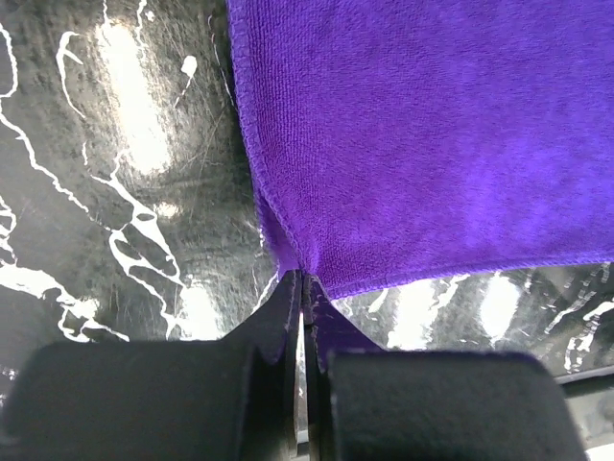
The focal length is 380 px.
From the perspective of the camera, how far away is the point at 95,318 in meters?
0.186

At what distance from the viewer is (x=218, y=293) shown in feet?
0.629

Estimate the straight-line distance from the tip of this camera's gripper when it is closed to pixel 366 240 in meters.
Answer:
0.043

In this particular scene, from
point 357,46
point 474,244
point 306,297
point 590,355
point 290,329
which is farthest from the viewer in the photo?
point 590,355

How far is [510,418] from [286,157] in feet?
0.433

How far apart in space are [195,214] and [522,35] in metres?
0.150

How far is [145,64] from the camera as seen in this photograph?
0.129 m

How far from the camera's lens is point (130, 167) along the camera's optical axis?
147 millimetres

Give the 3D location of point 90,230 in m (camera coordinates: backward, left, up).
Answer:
(-0.159, 0.093, 0.001)

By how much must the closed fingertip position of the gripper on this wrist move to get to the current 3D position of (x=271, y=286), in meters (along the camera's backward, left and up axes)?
(-0.047, 0.018, -0.008)

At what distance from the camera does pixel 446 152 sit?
163 mm

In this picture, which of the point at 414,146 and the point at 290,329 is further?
the point at 414,146

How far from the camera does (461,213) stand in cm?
18.2

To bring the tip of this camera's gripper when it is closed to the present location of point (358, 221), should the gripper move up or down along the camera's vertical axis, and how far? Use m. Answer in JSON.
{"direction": "up", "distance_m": 0.025}

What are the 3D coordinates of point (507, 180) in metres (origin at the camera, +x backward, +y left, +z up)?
(-0.177, -0.095, 0.026)

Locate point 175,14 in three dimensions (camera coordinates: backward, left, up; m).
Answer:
(-0.122, 0.044, 0.072)

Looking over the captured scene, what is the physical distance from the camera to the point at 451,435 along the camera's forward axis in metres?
0.029

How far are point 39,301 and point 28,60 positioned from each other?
0.108 m

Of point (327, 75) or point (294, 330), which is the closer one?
point (294, 330)

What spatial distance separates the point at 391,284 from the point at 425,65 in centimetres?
10.3

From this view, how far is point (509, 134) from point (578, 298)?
158 millimetres

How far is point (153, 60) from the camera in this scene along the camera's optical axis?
12.8 centimetres

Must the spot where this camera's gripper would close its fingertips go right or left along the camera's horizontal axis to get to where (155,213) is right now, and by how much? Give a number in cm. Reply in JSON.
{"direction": "left", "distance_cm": 6.4}

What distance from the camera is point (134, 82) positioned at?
0.131 metres

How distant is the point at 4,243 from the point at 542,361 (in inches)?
14.01

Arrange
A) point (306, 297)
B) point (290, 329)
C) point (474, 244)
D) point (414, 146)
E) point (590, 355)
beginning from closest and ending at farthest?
point (290, 329), point (306, 297), point (414, 146), point (474, 244), point (590, 355)

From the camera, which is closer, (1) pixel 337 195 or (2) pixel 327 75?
(2) pixel 327 75
